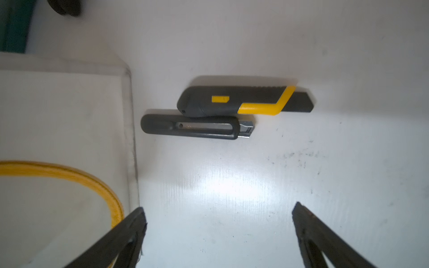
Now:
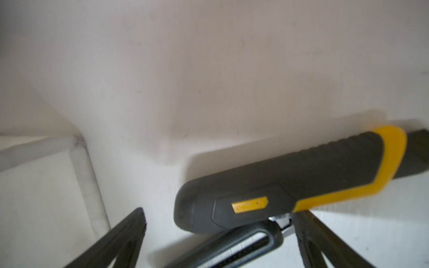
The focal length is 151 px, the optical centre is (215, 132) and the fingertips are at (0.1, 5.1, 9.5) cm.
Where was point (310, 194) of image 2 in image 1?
[248, 101]
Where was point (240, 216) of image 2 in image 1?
[214, 104]
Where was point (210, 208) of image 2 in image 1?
[199, 97]
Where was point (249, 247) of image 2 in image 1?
[220, 131]
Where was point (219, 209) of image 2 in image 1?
[204, 98]
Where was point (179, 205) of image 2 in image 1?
[182, 96]
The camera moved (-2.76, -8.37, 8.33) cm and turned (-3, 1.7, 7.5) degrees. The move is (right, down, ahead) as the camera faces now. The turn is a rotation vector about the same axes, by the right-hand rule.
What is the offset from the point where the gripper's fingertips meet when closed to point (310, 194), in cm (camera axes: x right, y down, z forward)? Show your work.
In image 1: (248, 101)
Lens distortion: small
Without the rotation = (248, 101) rotated by (3, -1.7, -7.5) degrees = (239, 89)
Parallax in y = 89 - 194 = -105 px
Pixels from centre = 89 - 132 = -43 px
Depth = (focal length · move down - pixels from centre · move ahead) / parallax = (151 · (-8.37) - (-43) · 8.33) / (-105) = (-1263.87 - (-358.19)) / (-105) = -905.68 / (-105) = 8.6 cm
Right of the camera ≈ 5.4 cm
Down from the camera ≈ 3.3 cm
From the fingertips = (right, down, depth) - fingertips = (5.4, 3.3, 8.6) - (0.1, 5.1, 9.5) = (5.3, -1.8, -0.9) cm
Between the fingers? no
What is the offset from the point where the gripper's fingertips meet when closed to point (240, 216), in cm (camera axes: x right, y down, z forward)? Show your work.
In image 1: (214, 104)
Lens distortion: small
Without the rotation = (214, 104) rotated by (3, -1.7, -7.5) degrees = (205, 96)
Parallax in y = 96 - 216 = -120 px
Pixels from centre = 96 - 132 = -36 px
Depth = (focal length · move down - pixels from centre · move ahead) / parallax = (151 · (-8.37) - (-36) · 8.33) / (-120) = (-1263.87 - (-299.88)) / (-120) = -963.99 / (-120) = 8.0 cm
Right of the camera ≈ 1.4 cm
Down from the camera ≈ 4.1 cm
From the fingertips = (right, down, depth) - fingertips = (1.4, 4.1, 8.0) - (0.1, 5.1, 9.5) = (1.3, -1.0, -1.5) cm
Between the fingers? maybe
